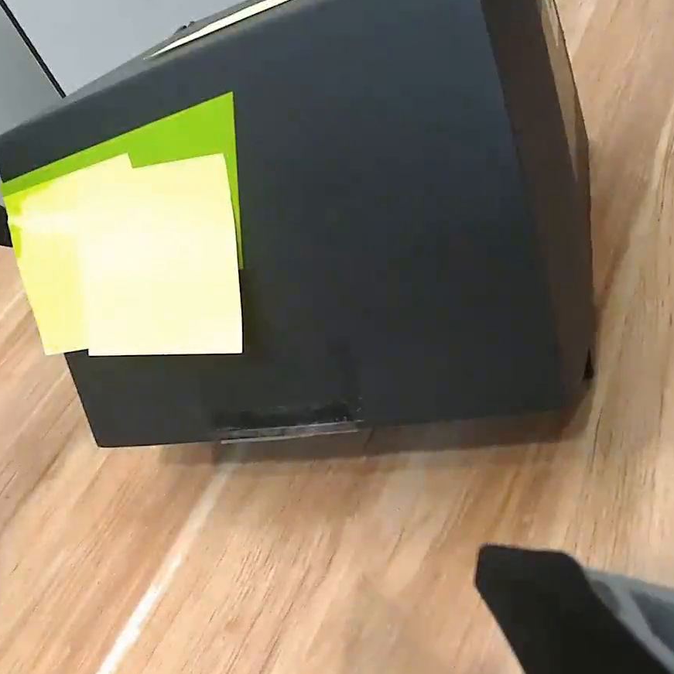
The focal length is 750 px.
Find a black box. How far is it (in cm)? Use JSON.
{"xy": [406, 115], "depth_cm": 24.4}
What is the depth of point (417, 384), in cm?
28.5
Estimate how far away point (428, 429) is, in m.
0.346
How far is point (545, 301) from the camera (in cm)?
25.2
